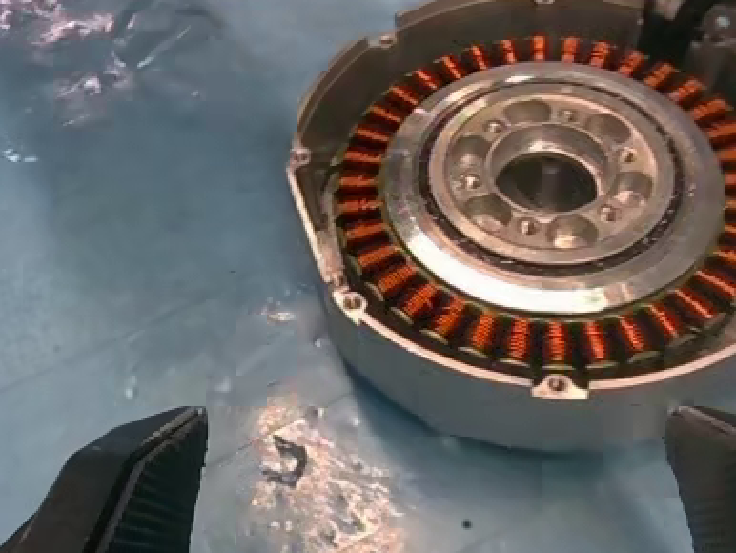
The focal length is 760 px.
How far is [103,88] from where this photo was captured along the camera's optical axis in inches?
8.08

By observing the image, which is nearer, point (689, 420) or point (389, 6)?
point (689, 420)

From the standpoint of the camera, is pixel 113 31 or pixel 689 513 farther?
pixel 113 31

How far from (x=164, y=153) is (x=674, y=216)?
0.394 ft

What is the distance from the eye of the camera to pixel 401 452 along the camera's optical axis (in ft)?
0.475

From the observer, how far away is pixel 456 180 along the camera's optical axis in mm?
143

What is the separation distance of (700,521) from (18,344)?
0.137 m

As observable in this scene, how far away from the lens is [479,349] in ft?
0.412

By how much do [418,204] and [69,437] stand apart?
0.083m

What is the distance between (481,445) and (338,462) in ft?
0.092

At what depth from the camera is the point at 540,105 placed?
5.98 inches

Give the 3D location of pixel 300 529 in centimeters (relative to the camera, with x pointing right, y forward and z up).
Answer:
(-1.3, 13.7, -4.7)

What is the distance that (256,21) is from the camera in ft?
0.720

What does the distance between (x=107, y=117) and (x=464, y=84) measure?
0.097 meters

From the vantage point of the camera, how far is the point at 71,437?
0.485ft

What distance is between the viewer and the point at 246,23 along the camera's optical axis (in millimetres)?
219

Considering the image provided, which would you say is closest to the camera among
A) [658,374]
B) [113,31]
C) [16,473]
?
[658,374]

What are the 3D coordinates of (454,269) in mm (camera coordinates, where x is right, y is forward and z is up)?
(15, 133, 1)

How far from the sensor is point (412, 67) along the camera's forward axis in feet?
0.543

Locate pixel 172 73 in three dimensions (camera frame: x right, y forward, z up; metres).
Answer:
(-0.053, 0.207, 0.054)

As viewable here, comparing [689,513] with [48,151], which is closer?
[689,513]

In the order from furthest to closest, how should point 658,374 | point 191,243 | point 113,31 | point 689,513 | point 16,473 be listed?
point 113,31 → point 191,243 → point 16,473 → point 658,374 → point 689,513
